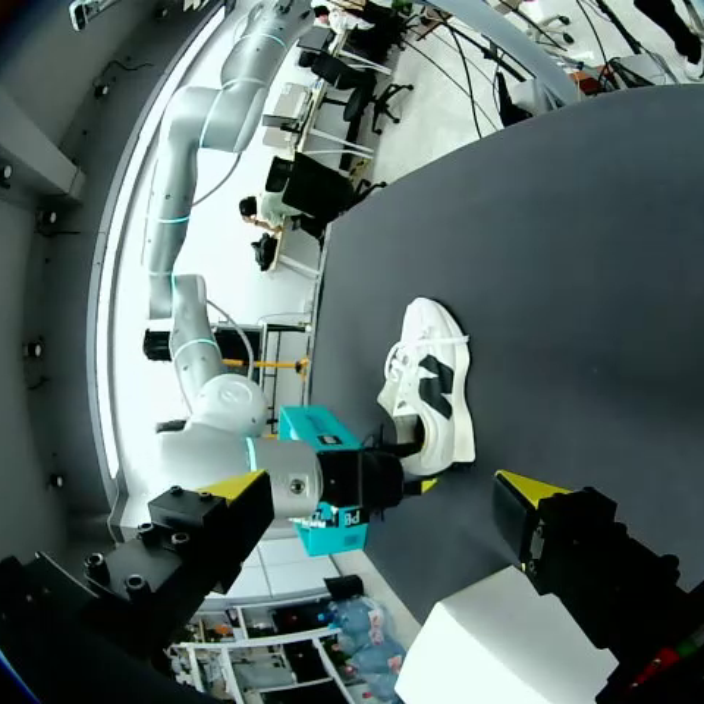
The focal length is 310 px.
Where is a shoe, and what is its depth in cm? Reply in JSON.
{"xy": [430, 360], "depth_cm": 46.6}
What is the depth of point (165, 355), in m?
2.012
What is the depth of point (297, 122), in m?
2.444
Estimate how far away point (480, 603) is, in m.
0.269
